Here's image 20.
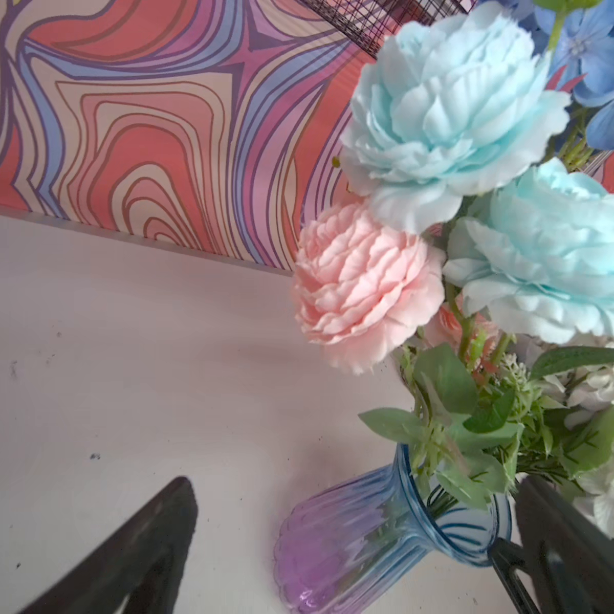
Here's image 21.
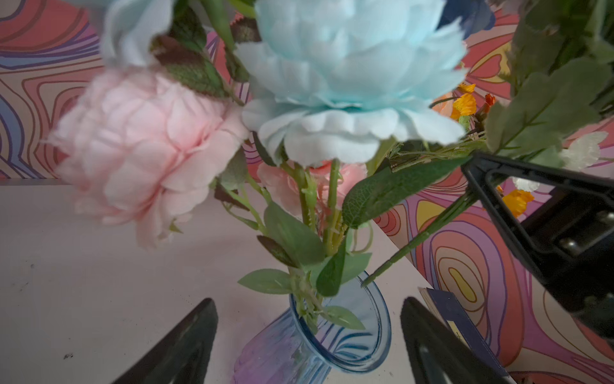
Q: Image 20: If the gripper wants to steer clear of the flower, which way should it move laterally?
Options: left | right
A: left
